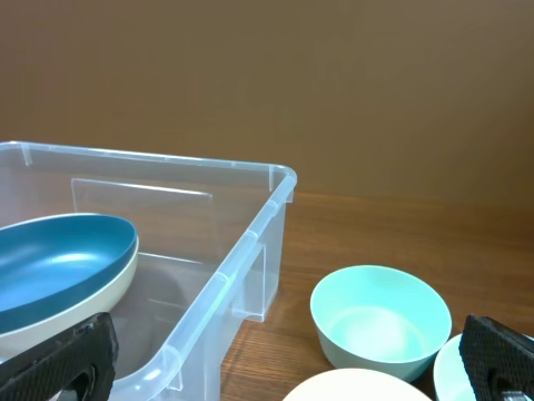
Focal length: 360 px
### Would swinging the camera right bring the white bowl at (6, 344) closer to the middle of the image?
no

### Of two statements, 'the white bowl at (6, 344) is left of the centre' and 'the white bowl at (6, 344) is right of the centre', which is false, the second or the first?
the second

### To tow the pale blue bowl at (379, 311) closer to the centre of the photo, which side of it should the rope be tied to, right or left?
left

### Gust hitting the pale blue bowl at (379, 311) on its outward-facing side: would it move left or right in the photo?
left

